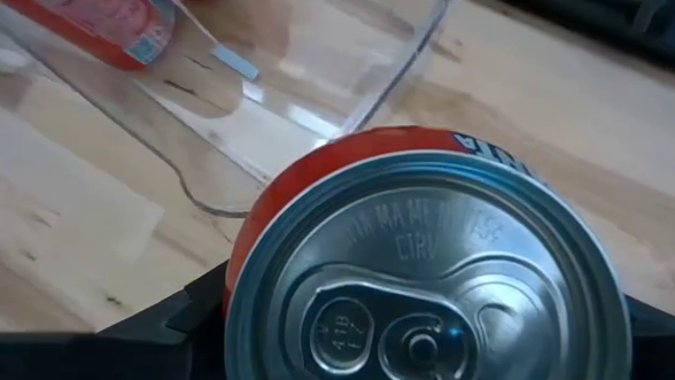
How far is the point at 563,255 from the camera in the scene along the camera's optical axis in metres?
0.06

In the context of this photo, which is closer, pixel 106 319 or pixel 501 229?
pixel 501 229

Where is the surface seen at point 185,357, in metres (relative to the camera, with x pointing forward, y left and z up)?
(0.059, 0.024, -0.027)

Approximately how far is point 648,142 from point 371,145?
0.746 ft

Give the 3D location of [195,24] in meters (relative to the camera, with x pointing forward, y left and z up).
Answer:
(0.269, 0.102, 0.119)

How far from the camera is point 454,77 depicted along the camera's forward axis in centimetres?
23.7

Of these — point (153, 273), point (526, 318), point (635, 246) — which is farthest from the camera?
point (153, 273)

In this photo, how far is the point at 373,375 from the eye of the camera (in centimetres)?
6.2

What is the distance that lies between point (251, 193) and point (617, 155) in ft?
0.74

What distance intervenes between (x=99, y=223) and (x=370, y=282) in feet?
0.88

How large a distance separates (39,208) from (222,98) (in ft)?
0.53

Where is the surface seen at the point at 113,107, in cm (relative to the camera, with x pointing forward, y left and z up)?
(27.3, 16.5, 6.1)

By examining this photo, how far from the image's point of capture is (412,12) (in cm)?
24.5

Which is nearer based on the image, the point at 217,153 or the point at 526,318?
the point at 526,318

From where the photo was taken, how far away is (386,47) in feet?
0.81

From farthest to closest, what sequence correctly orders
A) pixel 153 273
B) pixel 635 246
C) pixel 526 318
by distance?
pixel 153 273
pixel 635 246
pixel 526 318

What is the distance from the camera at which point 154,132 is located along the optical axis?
26.6 cm

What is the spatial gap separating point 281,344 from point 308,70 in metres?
0.22

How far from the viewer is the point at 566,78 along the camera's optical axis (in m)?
0.23

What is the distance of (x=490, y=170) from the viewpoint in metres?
0.06

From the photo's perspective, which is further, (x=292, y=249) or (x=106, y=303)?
(x=106, y=303)

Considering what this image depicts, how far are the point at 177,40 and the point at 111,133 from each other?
83mm

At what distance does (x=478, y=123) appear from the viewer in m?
0.23
